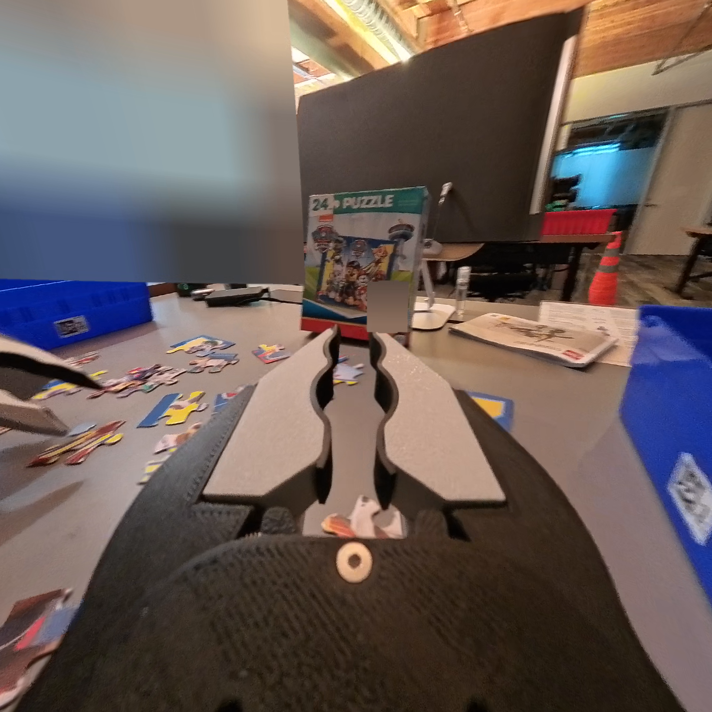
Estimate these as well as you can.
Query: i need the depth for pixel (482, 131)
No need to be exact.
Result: 0.41 meters
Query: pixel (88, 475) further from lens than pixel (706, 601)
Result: yes
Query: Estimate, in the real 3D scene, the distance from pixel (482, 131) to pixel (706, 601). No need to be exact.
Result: 0.51 meters
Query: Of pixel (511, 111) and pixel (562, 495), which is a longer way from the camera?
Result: pixel (511, 111)
